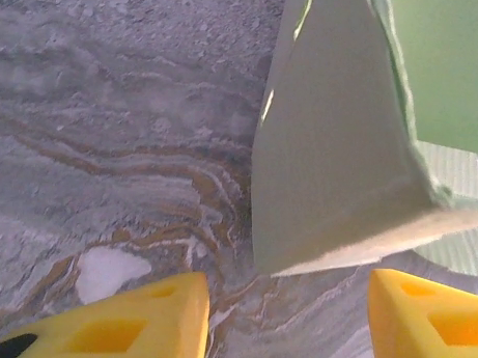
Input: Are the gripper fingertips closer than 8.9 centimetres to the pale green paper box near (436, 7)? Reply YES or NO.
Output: YES
